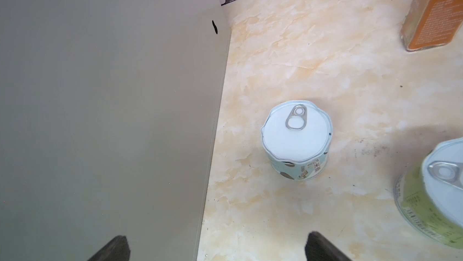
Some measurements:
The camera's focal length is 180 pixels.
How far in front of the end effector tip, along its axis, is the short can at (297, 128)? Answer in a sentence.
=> Only counting the approach direction, the short can at (297, 128) is forward of the fingertip plane by 12.5 cm.
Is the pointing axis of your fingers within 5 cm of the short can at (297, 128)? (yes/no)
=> No
